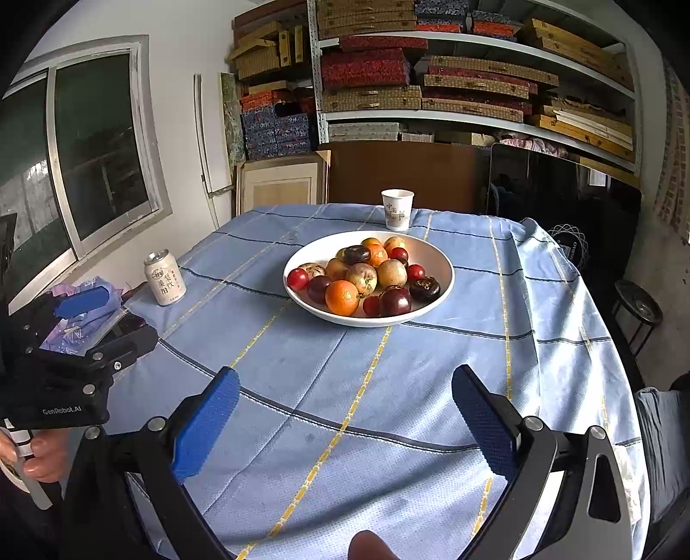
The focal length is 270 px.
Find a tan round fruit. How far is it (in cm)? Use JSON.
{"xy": [391, 271], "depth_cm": 36.1}
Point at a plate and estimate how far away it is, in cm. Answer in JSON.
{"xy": [319, 251], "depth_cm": 46.3}
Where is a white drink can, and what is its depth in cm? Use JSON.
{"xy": [161, 271], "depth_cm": 36.9}
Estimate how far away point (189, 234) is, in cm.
135.6
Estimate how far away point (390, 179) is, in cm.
129.9
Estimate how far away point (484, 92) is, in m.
0.900
